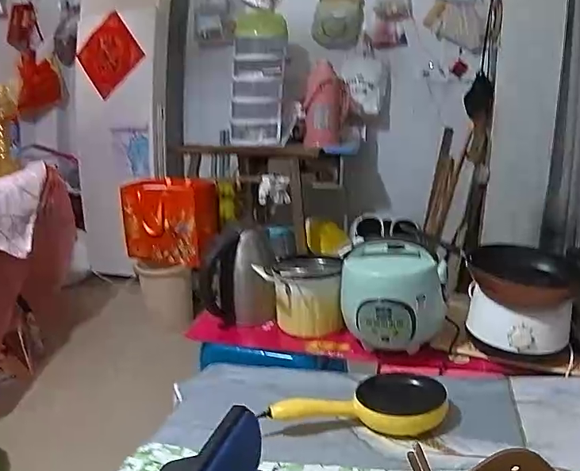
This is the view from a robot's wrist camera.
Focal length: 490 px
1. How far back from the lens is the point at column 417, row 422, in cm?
68.0 cm
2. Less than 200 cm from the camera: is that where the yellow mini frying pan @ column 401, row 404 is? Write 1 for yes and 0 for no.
1
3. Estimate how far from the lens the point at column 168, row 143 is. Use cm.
248.8 cm
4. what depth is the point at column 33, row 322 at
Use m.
1.876 m
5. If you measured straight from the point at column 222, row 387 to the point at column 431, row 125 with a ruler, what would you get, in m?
1.864 m
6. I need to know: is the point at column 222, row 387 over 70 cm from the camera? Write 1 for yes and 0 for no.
1
